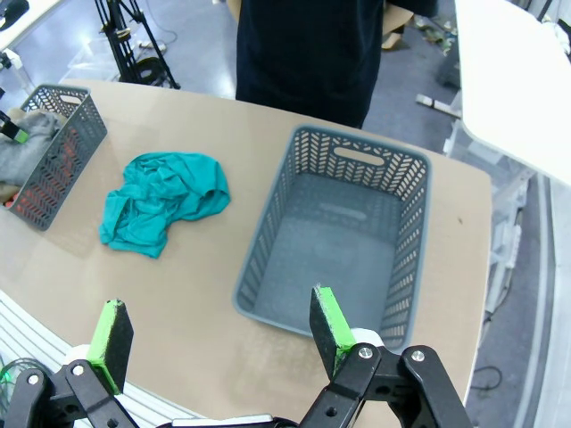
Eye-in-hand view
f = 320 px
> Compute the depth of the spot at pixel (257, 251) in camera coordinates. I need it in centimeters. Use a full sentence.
The spot at pixel (257, 251) has a depth from the camera of 43 cm.
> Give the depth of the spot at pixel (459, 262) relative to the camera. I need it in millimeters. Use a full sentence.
The range from the camera to the spot at pixel (459, 262) is 507 mm.
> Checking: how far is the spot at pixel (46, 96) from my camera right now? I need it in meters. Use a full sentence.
From the lens, the spot at pixel (46, 96) is about 0.60 m away.
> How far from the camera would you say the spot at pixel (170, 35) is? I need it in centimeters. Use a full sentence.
From the viewpoint of this photo, the spot at pixel (170, 35) is 217 cm away.
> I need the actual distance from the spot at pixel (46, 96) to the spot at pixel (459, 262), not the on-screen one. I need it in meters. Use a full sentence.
Taking depth into account, the spot at pixel (46, 96) and the spot at pixel (459, 262) are 0.97 m apart.
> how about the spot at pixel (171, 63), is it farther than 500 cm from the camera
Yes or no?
No
